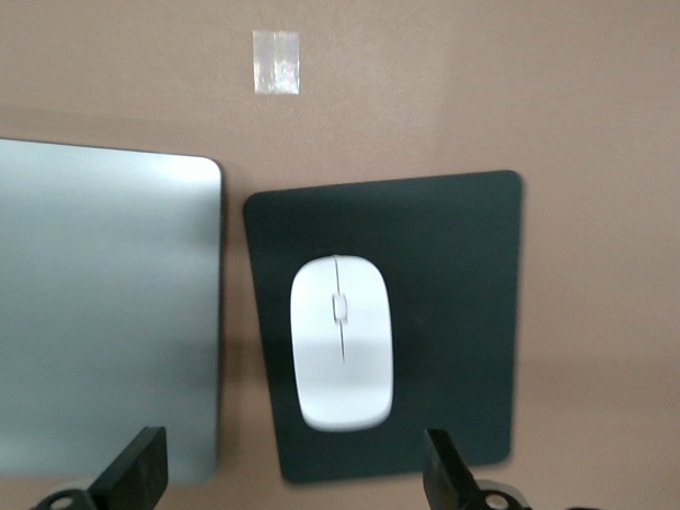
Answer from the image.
Question: How far do I shift left or right to line up with the mouse at <341, 331>?
A) right by 0.8 in B) left by 0.8 in
Answer: A)

Question: Tool tip moves 6 in along its heading. Still short of the mouse at <341, 331> afterwards?
A) No B) Yes
Answer: A)

